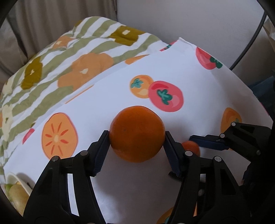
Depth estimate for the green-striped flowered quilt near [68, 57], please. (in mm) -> 445
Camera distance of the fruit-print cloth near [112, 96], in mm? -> 166
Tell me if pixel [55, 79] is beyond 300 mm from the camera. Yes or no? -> Yes
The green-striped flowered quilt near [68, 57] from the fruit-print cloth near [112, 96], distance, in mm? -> 497
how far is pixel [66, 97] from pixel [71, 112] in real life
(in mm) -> 277
